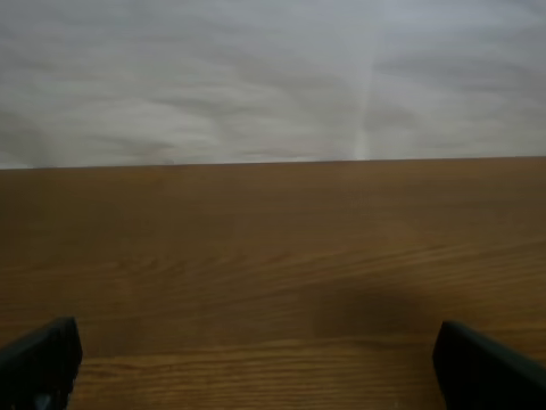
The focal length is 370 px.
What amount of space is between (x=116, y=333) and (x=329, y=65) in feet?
1.622

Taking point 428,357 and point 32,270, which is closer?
point 428,357

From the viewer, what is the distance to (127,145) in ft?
2.004

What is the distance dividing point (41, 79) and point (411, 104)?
604mm

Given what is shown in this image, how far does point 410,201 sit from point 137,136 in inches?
17.54

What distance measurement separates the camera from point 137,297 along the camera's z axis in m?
0.353

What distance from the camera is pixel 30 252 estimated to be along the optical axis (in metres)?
0.407

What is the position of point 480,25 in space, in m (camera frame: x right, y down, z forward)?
(0.331, -0.287, 0.605)

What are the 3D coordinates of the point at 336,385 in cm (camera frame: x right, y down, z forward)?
(4.8, 13.7, 28.2)

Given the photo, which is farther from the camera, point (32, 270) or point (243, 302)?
point (32, 270)

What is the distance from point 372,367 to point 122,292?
0.791 ft

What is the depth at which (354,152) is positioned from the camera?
67.8 cm

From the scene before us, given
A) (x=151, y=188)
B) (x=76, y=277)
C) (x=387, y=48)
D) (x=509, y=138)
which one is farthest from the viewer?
(x=509, y=138)

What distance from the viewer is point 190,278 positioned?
14.98 inches

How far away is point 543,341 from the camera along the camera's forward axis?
0.327 m

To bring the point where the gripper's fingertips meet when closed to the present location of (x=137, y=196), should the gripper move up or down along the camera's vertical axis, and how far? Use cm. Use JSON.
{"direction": "up", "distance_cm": 4.9}

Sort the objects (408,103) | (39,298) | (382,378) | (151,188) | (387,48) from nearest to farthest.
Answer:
(382,378) < (39,298) < (151,188) < (387,48) < (408,103)

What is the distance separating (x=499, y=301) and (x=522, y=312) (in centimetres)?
2.0

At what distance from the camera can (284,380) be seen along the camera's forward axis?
0.927 ft

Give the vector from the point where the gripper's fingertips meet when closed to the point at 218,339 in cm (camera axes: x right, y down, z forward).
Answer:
(-4.1, 8.0, 21.7)

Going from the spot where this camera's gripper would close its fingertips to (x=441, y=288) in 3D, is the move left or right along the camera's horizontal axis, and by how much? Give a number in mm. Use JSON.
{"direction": "right", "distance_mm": 177}

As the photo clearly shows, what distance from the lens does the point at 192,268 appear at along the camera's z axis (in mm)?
396

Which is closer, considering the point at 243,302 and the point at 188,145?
the point at 243,302

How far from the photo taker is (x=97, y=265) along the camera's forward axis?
1.286 ft

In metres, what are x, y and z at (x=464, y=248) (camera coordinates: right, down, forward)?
(0.227, 0.052, 0.450)

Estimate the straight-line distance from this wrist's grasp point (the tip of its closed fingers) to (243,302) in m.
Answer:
0.267

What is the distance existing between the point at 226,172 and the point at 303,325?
13.47 inches
